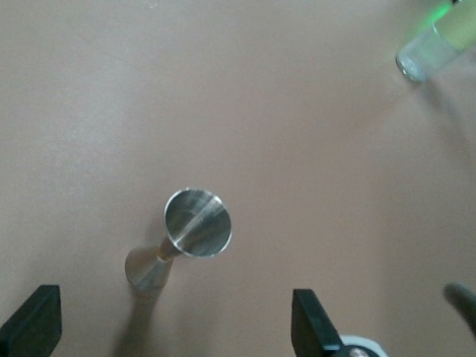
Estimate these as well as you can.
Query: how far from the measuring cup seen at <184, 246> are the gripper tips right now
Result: Roughly 3.7 inches
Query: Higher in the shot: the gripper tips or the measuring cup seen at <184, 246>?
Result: The measuring cup seen at <184, 246>
